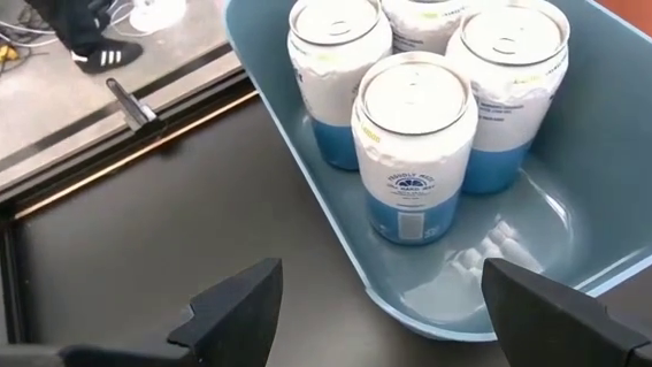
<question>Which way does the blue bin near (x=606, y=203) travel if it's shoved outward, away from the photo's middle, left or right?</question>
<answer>Right</answer>
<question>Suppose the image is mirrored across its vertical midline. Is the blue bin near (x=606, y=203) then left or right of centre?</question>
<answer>Left</answer>
